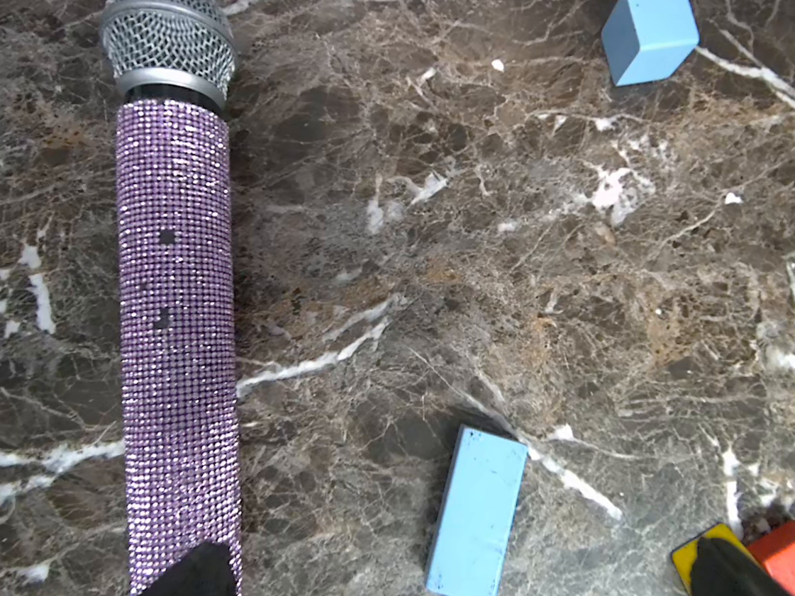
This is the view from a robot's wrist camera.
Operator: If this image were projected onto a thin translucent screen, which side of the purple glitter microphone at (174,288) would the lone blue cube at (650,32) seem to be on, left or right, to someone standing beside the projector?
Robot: Right.
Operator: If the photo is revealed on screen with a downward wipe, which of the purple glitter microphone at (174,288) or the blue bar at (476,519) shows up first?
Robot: The purple glitter microphone.
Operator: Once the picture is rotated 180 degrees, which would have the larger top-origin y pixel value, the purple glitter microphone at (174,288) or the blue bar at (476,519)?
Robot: The purple glitter microphone.
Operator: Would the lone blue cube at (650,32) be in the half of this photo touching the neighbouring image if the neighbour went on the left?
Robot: No.
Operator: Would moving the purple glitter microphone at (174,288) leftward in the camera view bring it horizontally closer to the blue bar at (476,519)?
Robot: No.
